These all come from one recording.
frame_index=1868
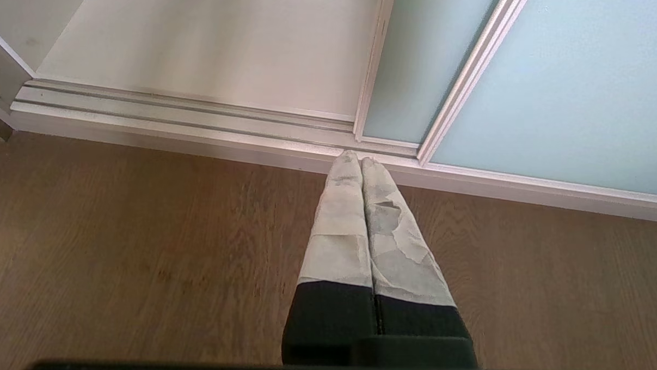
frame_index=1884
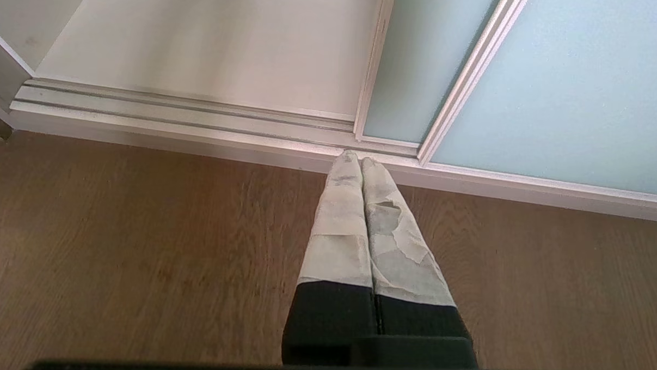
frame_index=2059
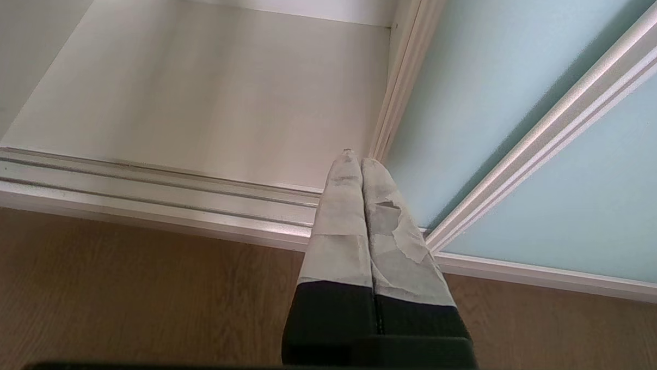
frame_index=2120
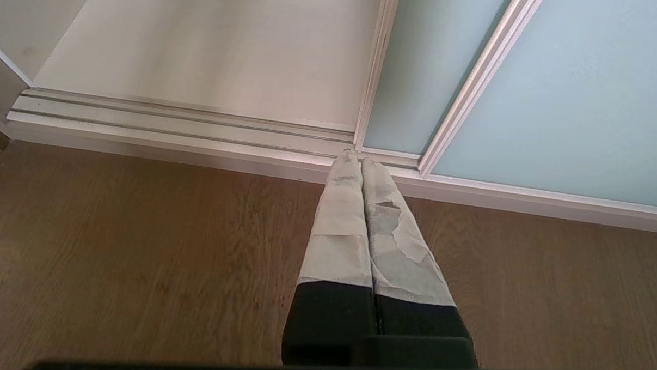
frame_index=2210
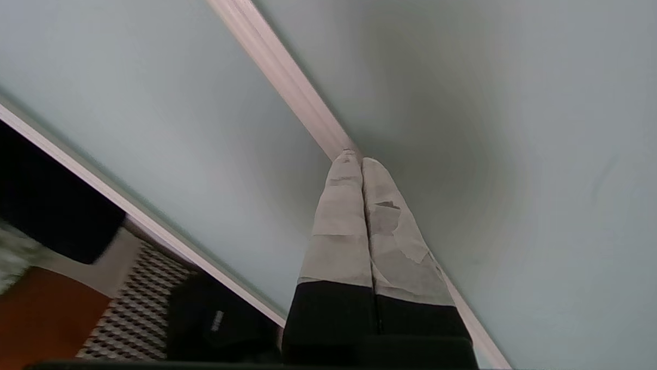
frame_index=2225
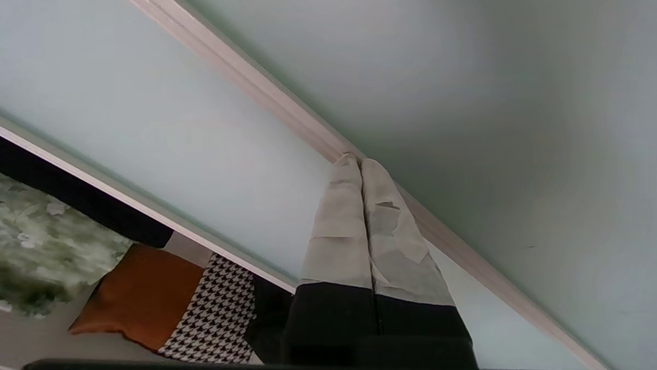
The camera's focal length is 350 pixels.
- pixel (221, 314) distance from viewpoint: 82.8 centimeters
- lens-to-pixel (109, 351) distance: 72.0 centimeters
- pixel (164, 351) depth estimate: 73.4 centimeters
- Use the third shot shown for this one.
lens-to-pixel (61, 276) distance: 63.9 centimeters
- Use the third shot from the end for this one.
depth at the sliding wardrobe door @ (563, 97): 46.4 centimeters
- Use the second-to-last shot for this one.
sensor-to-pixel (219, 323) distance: 70.3 centimeters
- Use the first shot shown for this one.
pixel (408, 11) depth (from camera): 44.3 centimeters
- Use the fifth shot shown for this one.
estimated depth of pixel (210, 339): 68.7 centimeters
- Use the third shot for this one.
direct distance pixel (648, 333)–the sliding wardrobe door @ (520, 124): 64.1 centimeters
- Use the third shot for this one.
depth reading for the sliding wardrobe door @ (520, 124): 34.2 centimeters
